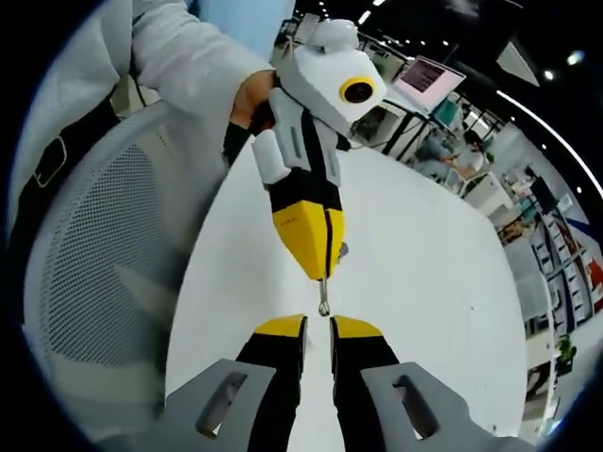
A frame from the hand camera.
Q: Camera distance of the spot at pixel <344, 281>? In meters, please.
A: about 0.283 m
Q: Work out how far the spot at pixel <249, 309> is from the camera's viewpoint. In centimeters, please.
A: about 21.6 cm
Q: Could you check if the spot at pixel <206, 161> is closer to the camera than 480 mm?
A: yes
